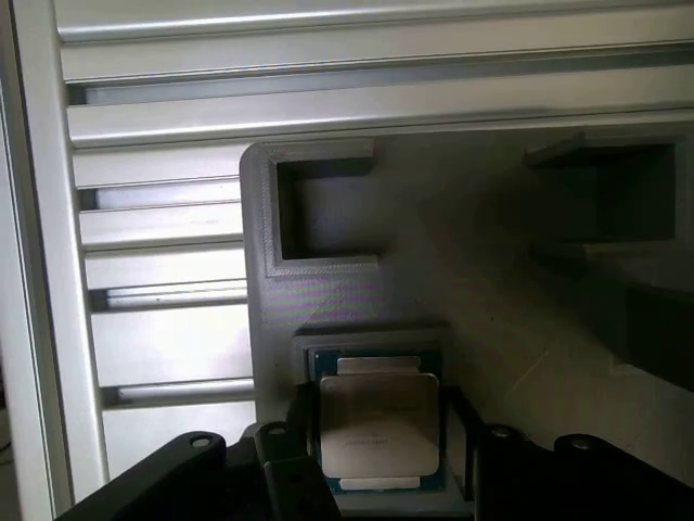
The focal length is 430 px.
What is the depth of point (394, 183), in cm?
15.6
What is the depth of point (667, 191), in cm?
12.4
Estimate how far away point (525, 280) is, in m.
0.158
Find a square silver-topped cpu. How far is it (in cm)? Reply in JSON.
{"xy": [380, 418], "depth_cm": 14.5}
